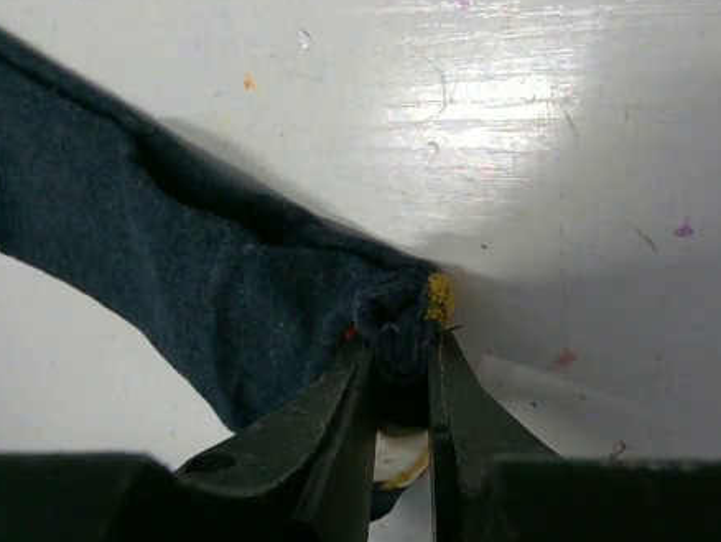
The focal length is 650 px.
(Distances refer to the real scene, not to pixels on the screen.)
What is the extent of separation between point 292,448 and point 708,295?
0.254 ft

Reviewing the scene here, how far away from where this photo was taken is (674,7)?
0.089 metres

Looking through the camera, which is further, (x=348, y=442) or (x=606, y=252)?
(x=606, y=252)

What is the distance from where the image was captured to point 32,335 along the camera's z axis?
0.318 metres

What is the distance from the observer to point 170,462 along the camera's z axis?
30.4 cm

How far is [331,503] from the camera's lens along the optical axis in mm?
79

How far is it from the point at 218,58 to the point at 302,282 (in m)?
0.055

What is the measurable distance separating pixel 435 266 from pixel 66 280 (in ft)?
0.499

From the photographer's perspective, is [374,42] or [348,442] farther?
[374,42]

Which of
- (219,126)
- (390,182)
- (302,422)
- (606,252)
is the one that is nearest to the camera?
(302,422)

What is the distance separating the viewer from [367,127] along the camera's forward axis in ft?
0.441

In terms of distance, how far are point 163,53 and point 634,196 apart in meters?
0.114

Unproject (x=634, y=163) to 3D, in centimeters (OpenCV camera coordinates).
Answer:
(4.6, -1.8, 10.5)

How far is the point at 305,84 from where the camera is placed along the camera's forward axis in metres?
0.138

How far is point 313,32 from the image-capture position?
0.130m

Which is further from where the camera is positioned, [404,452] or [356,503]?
[404,452]

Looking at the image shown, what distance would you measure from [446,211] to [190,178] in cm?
7.3

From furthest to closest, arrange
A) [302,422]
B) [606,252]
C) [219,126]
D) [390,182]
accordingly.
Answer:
1. [219,126]
2. [390,182]
3. [606,252]
4. [302,422]

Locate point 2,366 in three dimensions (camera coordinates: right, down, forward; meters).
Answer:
(-0.194, 0.052, 0.371)

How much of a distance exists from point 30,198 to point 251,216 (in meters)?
0.098

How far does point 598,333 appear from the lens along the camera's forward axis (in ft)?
0.419

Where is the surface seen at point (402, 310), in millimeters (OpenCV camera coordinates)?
(10, 9, 145)

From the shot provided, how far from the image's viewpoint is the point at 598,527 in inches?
1.21
